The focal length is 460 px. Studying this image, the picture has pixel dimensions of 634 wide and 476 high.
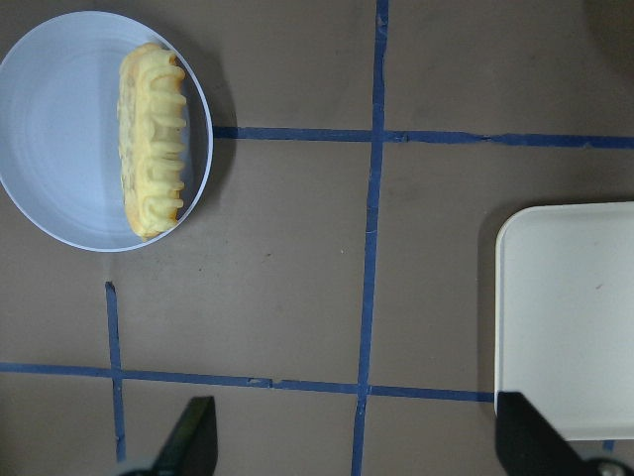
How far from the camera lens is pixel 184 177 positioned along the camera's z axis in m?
0.407

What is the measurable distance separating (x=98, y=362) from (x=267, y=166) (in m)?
0.261

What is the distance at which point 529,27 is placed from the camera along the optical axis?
0.370 metres

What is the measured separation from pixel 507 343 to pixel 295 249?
211mm

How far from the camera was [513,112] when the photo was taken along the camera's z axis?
38.3 cm

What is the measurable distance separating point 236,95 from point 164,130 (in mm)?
78

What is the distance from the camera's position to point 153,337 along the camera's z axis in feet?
1.471

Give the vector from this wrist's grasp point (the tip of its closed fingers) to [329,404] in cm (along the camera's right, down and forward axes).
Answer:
(-0.2, 10.3, 28.5)

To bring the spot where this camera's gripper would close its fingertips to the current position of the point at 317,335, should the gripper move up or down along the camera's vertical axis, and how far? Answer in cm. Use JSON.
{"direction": "down", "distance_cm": 3.4}

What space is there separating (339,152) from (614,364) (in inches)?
12.34

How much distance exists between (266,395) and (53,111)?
0.327 m

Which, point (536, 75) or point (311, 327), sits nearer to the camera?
point (536, 75)

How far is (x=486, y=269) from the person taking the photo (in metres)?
0.409

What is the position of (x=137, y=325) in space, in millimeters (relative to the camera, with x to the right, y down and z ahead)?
(-177, 85, 447)

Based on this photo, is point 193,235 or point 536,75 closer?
point 536,75

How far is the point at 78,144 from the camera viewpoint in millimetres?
415

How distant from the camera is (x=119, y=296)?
1.454 ft

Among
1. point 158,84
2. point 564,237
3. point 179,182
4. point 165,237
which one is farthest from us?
point 165,237

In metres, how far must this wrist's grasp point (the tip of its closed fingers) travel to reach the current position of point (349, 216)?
0.262

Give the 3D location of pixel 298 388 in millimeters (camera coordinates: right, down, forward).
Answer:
(-20, 145, 444)

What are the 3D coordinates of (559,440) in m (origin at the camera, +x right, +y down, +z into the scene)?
(0.059, 0.050, 0.114)

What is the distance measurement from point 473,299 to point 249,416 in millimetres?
243

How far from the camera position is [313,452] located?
456mm

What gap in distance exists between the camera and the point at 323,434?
45.1 centimetres

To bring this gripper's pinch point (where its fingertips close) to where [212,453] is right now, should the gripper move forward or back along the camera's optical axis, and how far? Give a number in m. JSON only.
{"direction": "back", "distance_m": 0.020}

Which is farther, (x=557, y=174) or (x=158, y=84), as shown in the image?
(x=557, y=174)

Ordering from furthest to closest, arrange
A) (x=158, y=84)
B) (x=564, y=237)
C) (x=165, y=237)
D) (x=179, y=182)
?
(x=165, y=237)
(x=564, y=237)
(x=179, y=182)
(x=158, y=84)
